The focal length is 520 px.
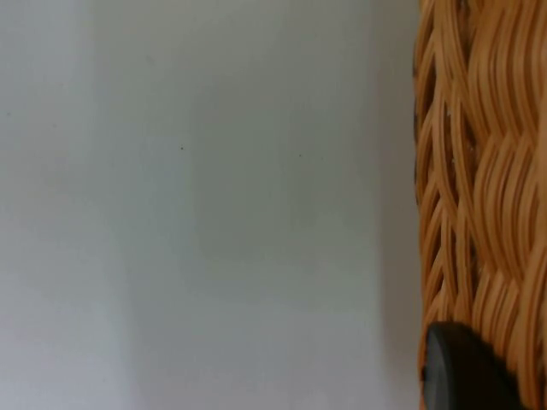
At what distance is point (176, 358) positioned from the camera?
20.0 cm

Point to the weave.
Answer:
(479, 196)

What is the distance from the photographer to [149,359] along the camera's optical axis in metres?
0.20

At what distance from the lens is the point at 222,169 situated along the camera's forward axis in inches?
7.84

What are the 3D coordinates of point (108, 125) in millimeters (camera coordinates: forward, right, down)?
(182, -58, -31)

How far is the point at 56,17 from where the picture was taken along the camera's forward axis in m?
0.17

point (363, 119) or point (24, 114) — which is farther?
point (363, 119)

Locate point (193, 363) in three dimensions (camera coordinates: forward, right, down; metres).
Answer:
(0.203, -0.032, 0.057)

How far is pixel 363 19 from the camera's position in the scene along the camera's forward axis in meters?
0.21

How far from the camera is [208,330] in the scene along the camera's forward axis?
204mm

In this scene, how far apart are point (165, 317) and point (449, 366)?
114mm

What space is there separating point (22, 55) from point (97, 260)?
71mm

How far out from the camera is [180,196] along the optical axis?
19.4 cm

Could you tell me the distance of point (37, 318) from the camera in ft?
0.59

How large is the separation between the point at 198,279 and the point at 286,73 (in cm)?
8.7

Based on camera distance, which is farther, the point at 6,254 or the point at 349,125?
the point at 349,125

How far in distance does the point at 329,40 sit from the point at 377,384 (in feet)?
0.49

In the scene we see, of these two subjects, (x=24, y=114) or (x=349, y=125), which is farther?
(x=349, y=125)
